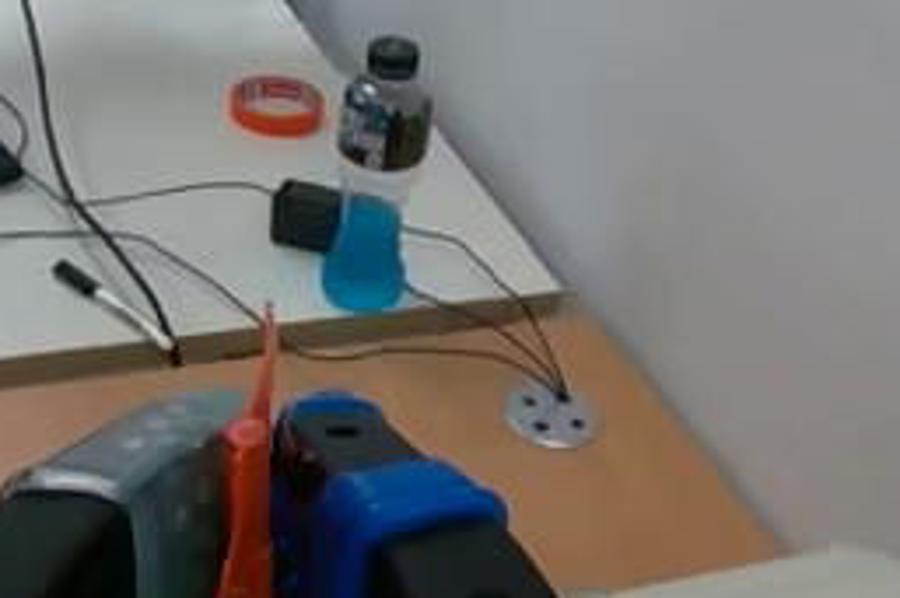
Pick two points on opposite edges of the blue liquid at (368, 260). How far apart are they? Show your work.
Physical size ≈ 9.4 cm
Edge pixels: (356, 308), (384, 200)
Size in the image = sqrt((384 - 356)^2 + (308 - 200)^2) = 112 px
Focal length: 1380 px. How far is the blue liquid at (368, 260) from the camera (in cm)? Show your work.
Depth = focal length * physical size / size in the image = 1380 * 9.4 / 112 = 115.8 cm
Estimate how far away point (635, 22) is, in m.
1.056
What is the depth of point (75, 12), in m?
1.473
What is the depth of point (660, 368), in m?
1.099
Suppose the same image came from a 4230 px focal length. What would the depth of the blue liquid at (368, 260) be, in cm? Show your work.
Depth = focal length * physical size / size in the image = 4230 * 9.4 / 112 = 355.0 cm
